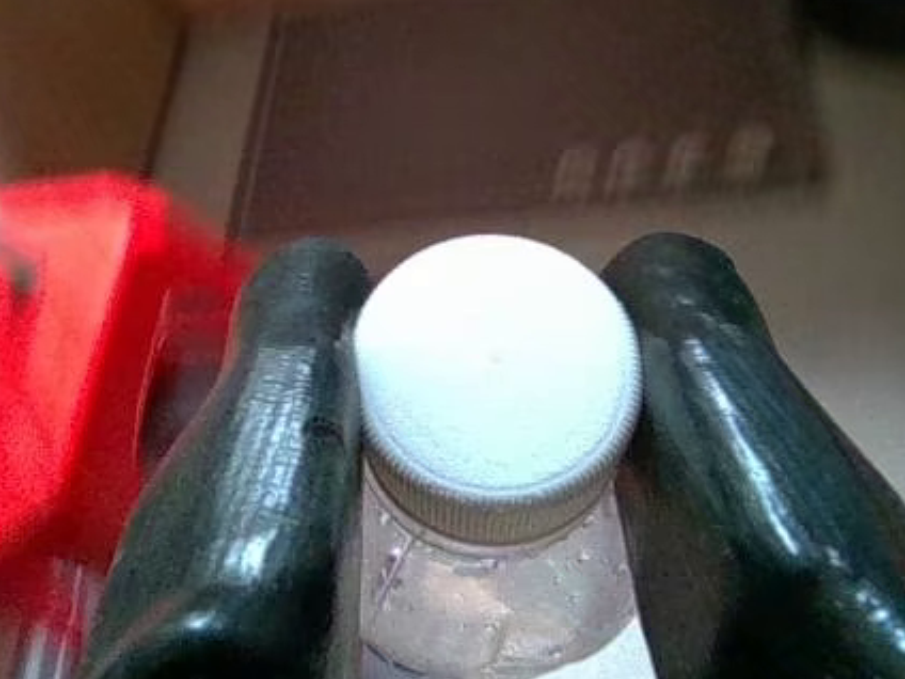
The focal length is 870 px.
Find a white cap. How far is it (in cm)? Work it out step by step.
Position in the image: (494, 346)
Endpoints: (497, 235), (497, 543)
Size in pixels = 543 - 235 = 308 px
Actual size ≈ 3.1 cm
Depth = focal length · actual size / size in pixels = 870 · 3.1 / 308 = 8.8 cm
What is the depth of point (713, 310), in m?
0.080
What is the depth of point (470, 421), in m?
0.078
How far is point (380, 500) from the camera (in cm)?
8.4
